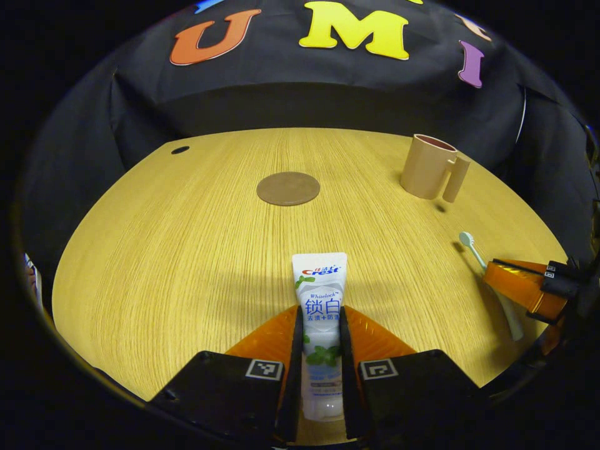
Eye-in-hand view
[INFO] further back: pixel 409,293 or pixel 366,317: Pixel 409,293
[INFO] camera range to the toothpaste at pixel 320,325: 11.9 cm
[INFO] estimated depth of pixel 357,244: 21.0 cm
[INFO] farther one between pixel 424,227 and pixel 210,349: Pixel 424,227
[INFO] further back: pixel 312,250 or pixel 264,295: Pixel 312,250
